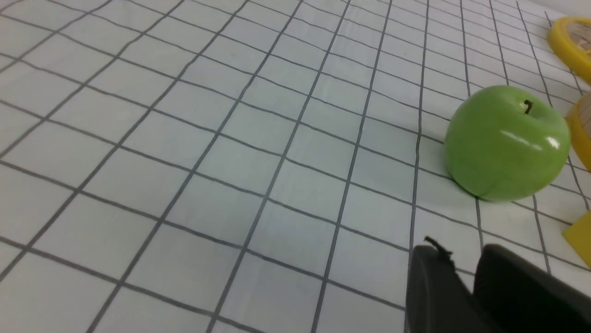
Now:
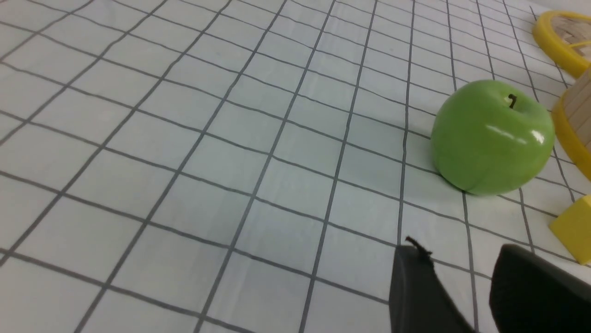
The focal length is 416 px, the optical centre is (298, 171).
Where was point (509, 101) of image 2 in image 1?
[525, 107]
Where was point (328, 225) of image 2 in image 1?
[341, 228]
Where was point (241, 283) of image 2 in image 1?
[254, 284]
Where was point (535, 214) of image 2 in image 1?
[549, 221]
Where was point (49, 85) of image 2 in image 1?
[67, 83]
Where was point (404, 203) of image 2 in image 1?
[417, 208]
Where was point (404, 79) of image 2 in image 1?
[418, 83]
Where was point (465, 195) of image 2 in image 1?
[478, 201]
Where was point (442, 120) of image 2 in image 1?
[456, 125]
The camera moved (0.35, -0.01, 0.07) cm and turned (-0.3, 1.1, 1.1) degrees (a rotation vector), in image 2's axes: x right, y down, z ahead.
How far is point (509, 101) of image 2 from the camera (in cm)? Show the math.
Match in image 1: (525, 107)
Lens distortion: small
Corrected for the turn = (525, 107) rotated by (0.3, -1.1, -1.1) degrees = (514, 101)
Parallax in x = 514 - 509 = 5 px, too small to triangulate
Depth: about 28.3 cm
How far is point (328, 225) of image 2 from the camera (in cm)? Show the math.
Match in image 1: (341, 228)
Lens distortion: small
Corrected for the turn = (341, 228) rotated by (0.3, -1.1, -1.1) degrees = (334, 225)
Parallax in x = 334 - 328 = 6 px, too small to triangulate
Depth: about 26.0 cm
